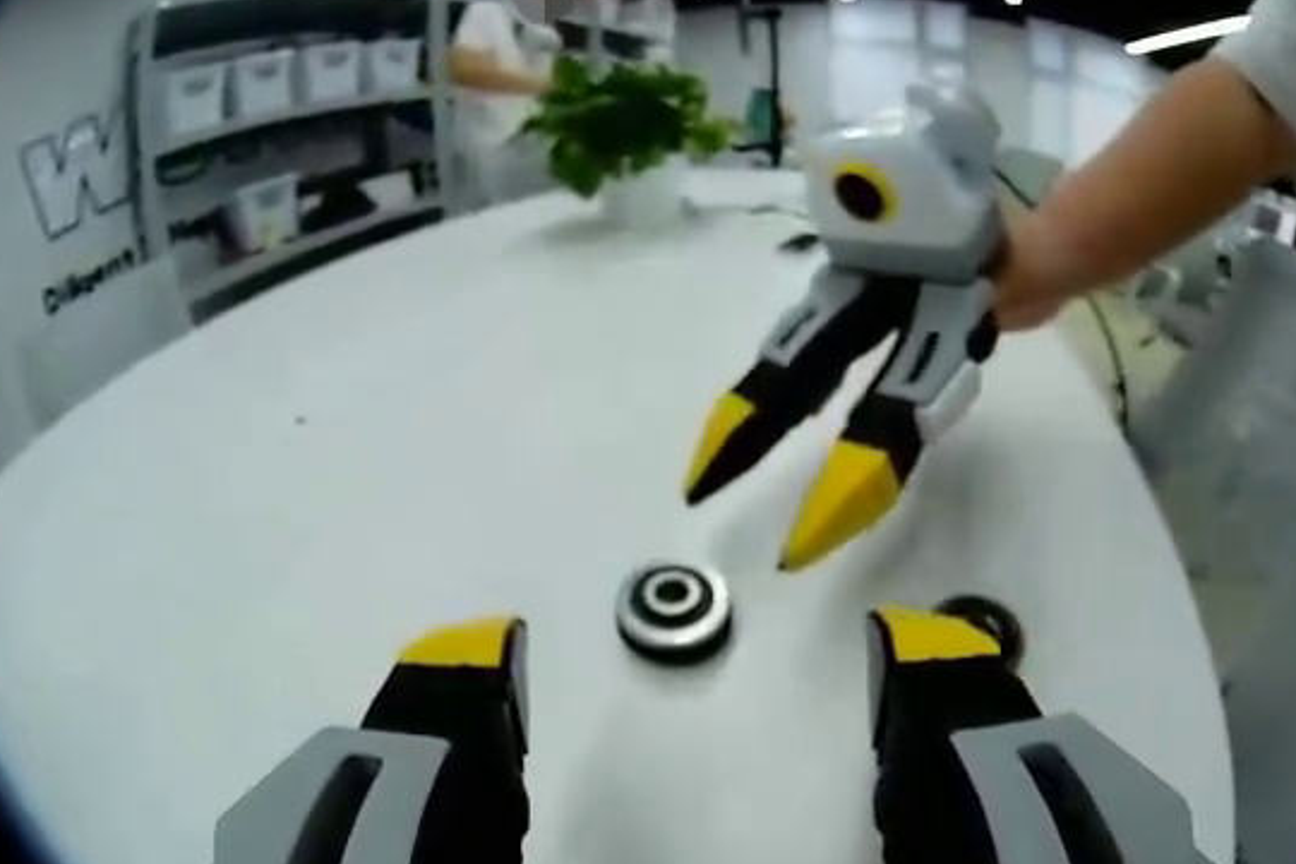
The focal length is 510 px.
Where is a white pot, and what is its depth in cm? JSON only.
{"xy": [644, 200], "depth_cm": 78.9}
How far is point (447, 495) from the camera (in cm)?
24.7
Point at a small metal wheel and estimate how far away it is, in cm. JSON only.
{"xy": [670, 608], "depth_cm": 16.5}
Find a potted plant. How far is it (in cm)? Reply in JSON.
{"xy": [622, 130], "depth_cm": 70.4}
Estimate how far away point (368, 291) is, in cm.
60.3
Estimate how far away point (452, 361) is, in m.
0.394
